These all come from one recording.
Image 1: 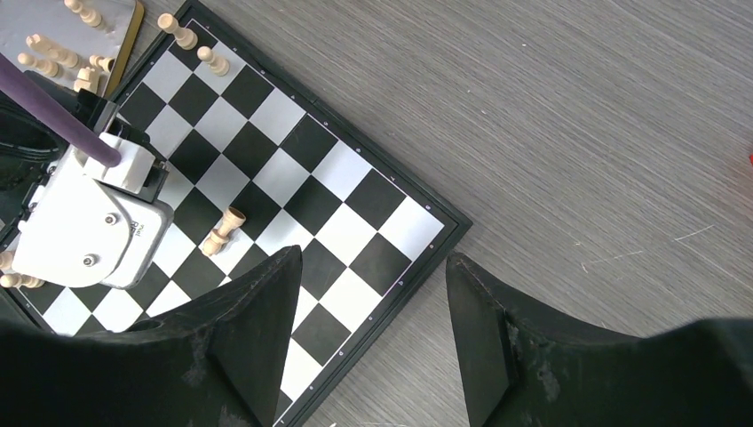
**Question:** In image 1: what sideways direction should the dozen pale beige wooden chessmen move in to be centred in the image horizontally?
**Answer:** right

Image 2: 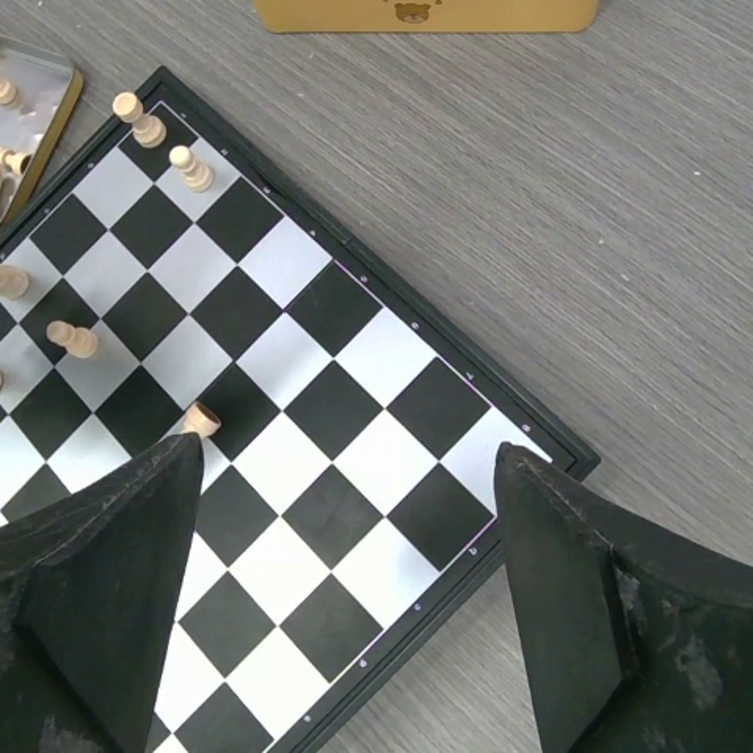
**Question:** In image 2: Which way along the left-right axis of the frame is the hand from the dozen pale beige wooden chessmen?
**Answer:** right

